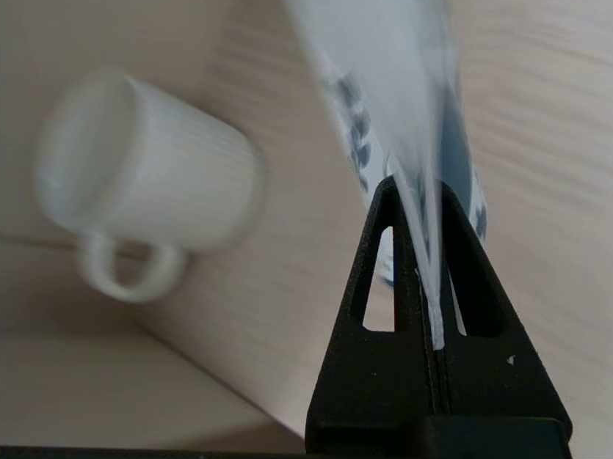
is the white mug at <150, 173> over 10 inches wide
no
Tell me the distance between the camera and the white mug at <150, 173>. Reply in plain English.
About 10.3 inches.
